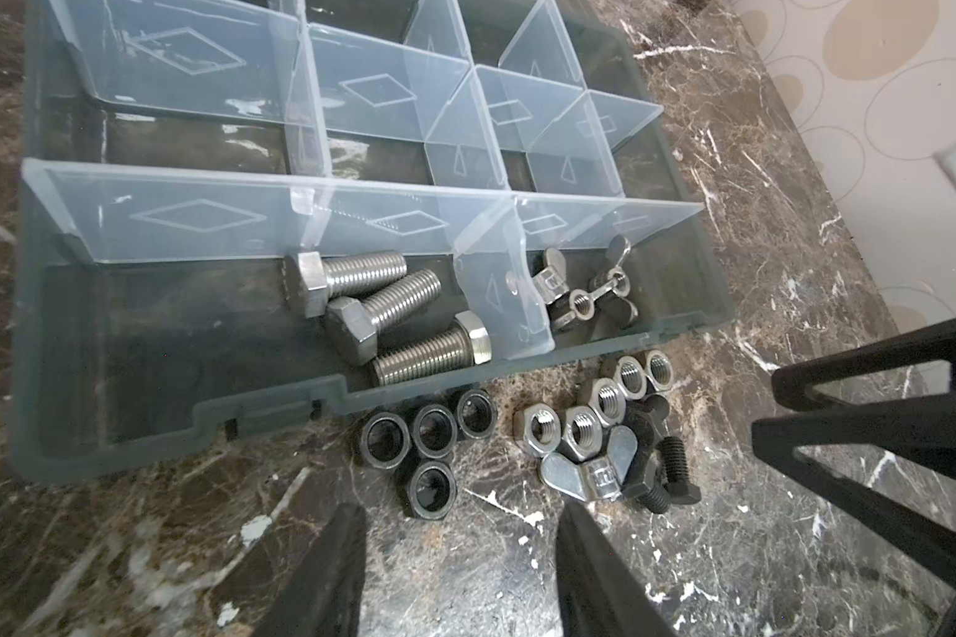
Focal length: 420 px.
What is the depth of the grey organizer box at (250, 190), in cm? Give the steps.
True span ≈ 22.6 cm
Edges: (21, 218), (610, 148)
Span in pixels = √((610 - 21)² + (218 - 148)²) = 593 px
Distance from the camera = focal length × true span / span in pixels = 420 × 22.6 / 593 = 16.0 cm
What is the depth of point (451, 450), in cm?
17.5
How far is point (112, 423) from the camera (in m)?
0.135
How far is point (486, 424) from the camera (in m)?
0.188
